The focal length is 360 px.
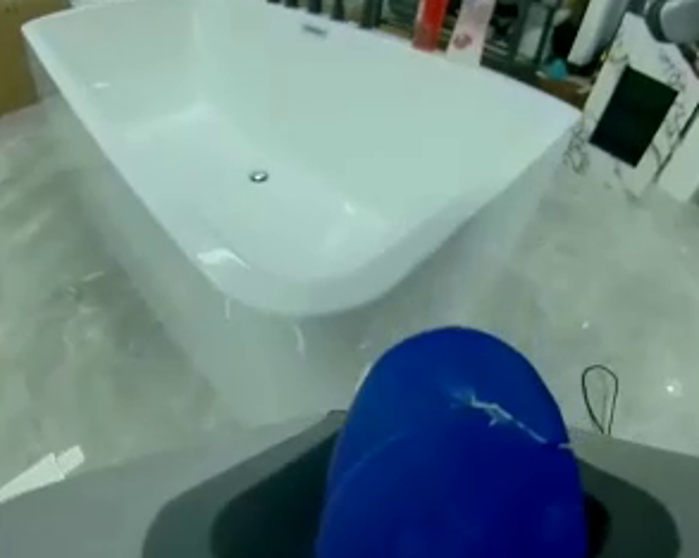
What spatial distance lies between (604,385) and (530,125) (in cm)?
71.3

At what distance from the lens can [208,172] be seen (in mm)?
1087

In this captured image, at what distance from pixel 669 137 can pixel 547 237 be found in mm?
790

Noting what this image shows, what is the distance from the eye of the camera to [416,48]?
27.70 inches

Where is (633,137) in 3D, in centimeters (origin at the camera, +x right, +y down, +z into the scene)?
(126.3, -61.3, 124.1)

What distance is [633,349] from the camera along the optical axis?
2.942 feet

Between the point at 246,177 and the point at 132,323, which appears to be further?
the point at 246,177

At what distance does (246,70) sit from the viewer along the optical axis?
43.10 inches

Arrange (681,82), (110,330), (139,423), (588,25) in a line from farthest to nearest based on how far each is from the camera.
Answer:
(588,25) > (681,82) > (110,330) > (139,423)

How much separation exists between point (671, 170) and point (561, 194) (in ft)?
2.922

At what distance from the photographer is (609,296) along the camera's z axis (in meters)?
1.019

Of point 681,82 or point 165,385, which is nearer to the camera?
point 165,385

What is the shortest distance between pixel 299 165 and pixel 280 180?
0.266 feet

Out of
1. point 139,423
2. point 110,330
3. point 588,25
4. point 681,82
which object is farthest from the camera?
point 588,25

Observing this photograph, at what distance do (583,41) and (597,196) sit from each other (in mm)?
1101

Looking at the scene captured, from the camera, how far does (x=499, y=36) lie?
1.991 metres

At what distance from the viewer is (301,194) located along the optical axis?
3.443 feet

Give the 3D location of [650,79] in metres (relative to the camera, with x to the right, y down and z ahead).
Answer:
(1.243, -0.808, 1.055)

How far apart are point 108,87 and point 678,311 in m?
2.184

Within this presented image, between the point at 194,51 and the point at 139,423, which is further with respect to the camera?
the point at 194,51

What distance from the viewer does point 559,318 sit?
95.6 cm

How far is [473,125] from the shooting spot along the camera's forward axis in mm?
700

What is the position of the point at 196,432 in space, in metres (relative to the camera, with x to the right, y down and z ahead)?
(-0.313, 0.317, 0.707)
